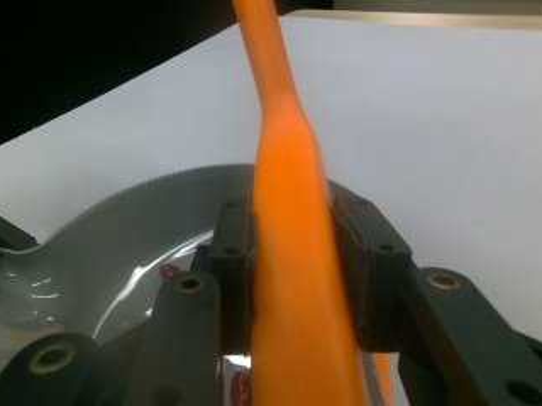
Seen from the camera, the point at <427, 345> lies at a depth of 6.2 centimetres.
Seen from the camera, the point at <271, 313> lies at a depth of 7.8 centimetres.
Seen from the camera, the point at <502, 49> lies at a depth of 31.0 centimetres.
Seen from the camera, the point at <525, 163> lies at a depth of 20.6 centimetres.
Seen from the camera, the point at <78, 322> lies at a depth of 16.6 centimetres.
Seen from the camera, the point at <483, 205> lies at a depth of 18.9 centimetres.
